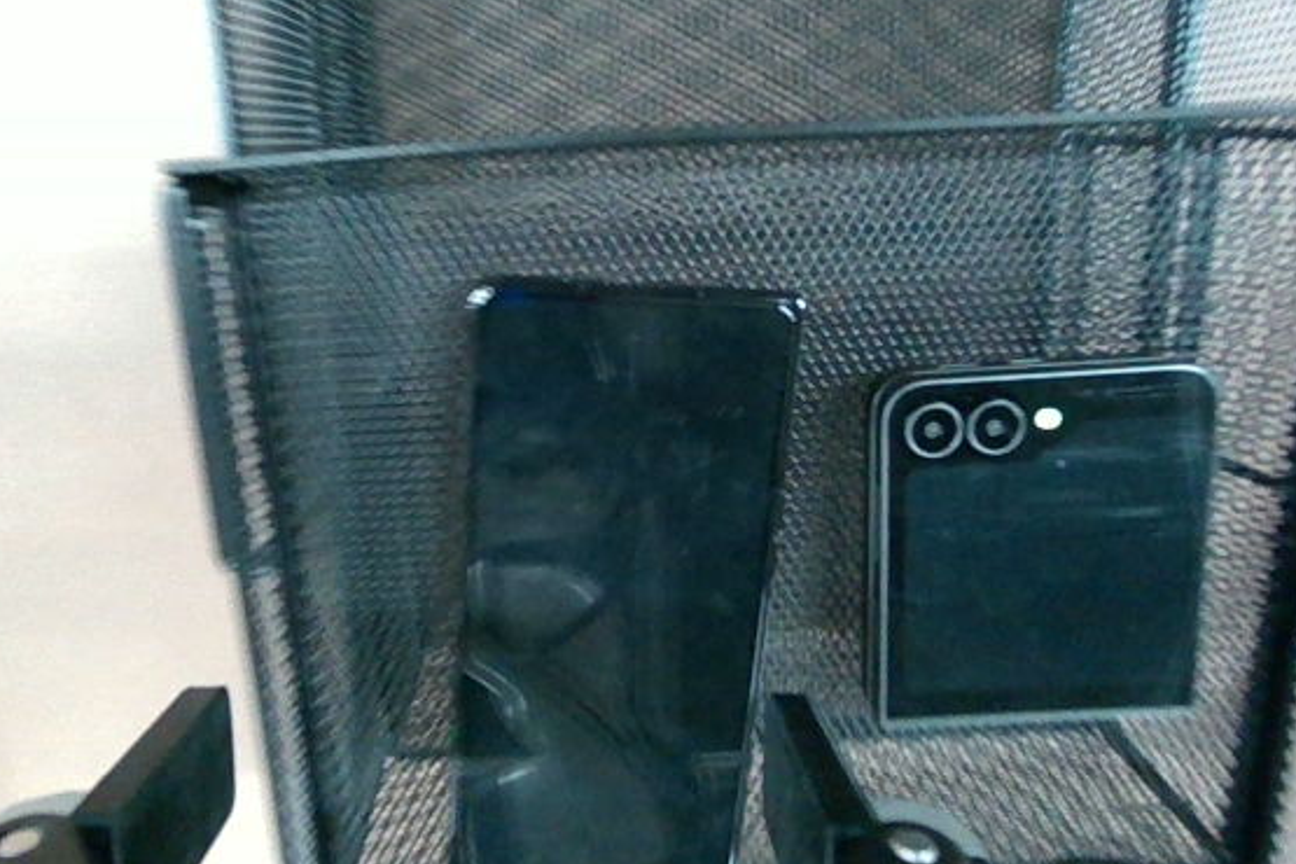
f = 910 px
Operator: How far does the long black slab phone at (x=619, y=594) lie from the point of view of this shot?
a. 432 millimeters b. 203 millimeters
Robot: b
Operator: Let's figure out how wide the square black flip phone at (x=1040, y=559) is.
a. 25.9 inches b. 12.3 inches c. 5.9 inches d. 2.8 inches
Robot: d
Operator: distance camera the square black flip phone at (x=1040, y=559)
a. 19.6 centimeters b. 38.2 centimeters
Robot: a
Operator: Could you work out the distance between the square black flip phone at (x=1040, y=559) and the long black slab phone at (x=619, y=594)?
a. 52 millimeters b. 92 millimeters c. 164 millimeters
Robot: b
